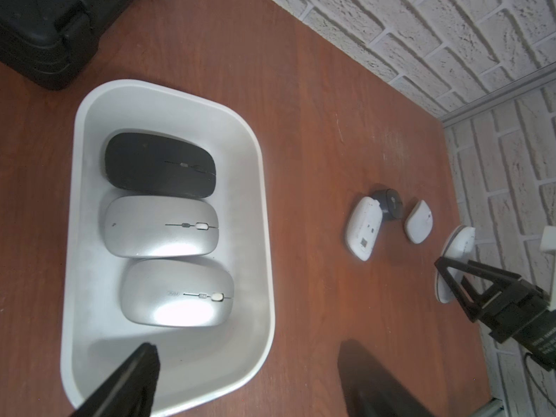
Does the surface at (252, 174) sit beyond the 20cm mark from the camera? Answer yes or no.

yes

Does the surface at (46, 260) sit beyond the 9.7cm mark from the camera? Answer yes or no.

yes

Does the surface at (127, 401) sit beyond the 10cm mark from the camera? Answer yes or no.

no

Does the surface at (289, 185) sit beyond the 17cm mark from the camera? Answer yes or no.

yes

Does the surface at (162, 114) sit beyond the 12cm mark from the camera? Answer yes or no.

yes

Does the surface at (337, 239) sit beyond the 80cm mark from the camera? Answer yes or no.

no

